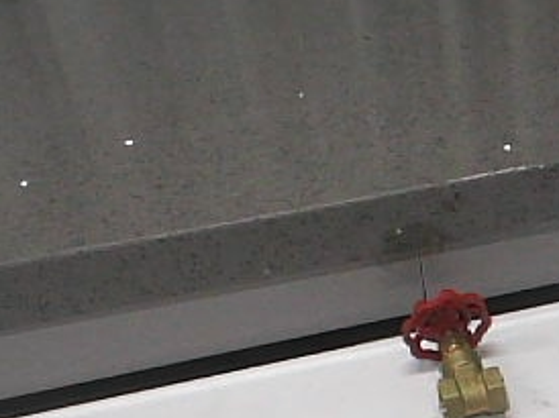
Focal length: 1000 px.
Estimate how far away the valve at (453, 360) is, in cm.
56.0
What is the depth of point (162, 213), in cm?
57.5
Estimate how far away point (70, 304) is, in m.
0.560
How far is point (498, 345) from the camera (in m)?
0.590
